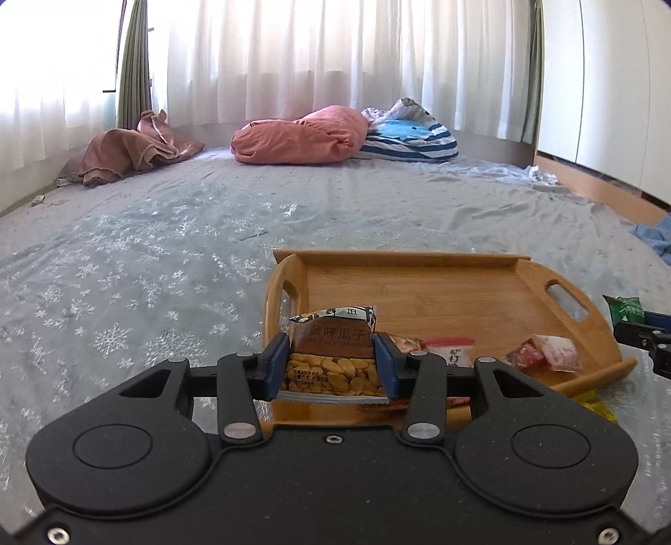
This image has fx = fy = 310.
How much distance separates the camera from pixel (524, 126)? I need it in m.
Depth: 1.505 m.
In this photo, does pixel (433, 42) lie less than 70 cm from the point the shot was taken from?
No.
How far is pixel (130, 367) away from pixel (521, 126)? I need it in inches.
Straight line: 80.5 in.
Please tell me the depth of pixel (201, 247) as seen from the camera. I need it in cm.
It's roughly 41.4 cm from the lens.
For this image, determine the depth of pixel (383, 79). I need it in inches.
Estimated at 57.0 in.
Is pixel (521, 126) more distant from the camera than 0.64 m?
Yes.
